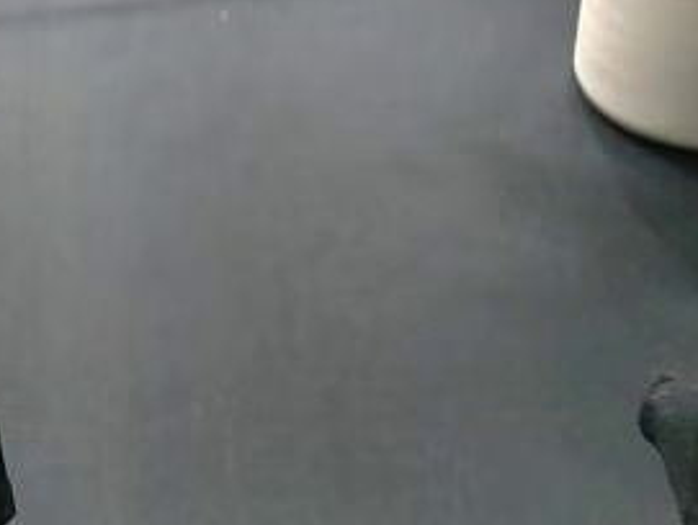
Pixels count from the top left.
Looking through the camera, the point at column 258, row 330 is about 18.5 cm away.
For the point at column 343, row 245 versus the point at column 356, row 104, closer to the camera is the point at column 343, row 245.
The estimated depth of the point at column 560, row 21 from the camera is 25.0 cm.
In terms of distance to the camera, between the point at column 209, row 6 and the point at column 598, row 340 the larger belongs to the point at column 209, row 6.
Along the camera's viewing axis, the point at column 124, row 140 is 22.5 cm out.
The point at column 560, row 21 and the point at column 124, row 140 are 10.4 cm apart.
The distance of the point at column 598, row 340 from the point at column 343, row 245 is about 5.0 cm.
